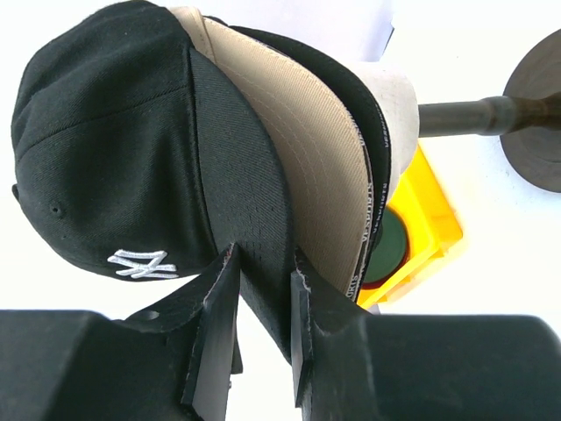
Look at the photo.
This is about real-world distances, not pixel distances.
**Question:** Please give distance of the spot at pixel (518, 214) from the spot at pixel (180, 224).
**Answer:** 15.7 in

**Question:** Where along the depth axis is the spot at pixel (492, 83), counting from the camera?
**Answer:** 16.1 in

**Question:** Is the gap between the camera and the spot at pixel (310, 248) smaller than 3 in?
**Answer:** no

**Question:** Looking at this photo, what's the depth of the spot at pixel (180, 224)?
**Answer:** 7.1 in

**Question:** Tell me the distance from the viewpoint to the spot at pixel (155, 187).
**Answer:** 6.8 in

